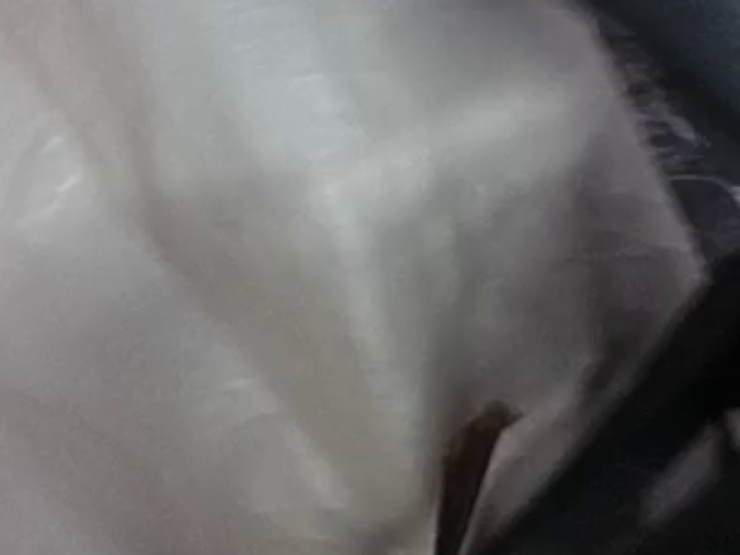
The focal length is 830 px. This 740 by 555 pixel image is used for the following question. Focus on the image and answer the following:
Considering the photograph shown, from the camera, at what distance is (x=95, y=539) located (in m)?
0.120

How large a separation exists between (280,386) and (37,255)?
0.047 m

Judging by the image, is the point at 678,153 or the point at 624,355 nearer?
the point at 624,355

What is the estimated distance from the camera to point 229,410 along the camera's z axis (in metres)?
0.138

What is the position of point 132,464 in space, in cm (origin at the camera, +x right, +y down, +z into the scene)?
(-3.8, 3.0, 12.9)

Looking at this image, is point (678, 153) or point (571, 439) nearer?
point (571, 439)

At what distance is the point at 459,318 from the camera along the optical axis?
0.409 ft

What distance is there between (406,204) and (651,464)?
0.056 meters

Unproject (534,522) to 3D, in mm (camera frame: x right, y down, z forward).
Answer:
(27, 41, 132)

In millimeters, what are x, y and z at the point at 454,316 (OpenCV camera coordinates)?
(13, 6, 125)

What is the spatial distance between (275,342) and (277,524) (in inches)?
1.22

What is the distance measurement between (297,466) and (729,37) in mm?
99

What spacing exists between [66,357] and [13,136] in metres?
0.041

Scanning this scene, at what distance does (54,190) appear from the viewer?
0.459 feet

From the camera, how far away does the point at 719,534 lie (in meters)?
0.093

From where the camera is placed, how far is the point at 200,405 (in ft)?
0.448

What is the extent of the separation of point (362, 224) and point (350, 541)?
5.7cm

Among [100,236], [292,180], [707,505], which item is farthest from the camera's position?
[100,236]

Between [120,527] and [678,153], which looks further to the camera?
[678,153]

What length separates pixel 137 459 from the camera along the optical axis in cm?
12.9

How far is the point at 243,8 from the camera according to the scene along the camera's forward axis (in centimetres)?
11.7

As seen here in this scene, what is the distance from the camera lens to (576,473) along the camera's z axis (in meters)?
0.130

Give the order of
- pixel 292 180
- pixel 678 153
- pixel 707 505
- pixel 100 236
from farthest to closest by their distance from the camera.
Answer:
1. pixel 678 153
2. pixel 100 236
3. pixel 292 180
4. pixel 707 505
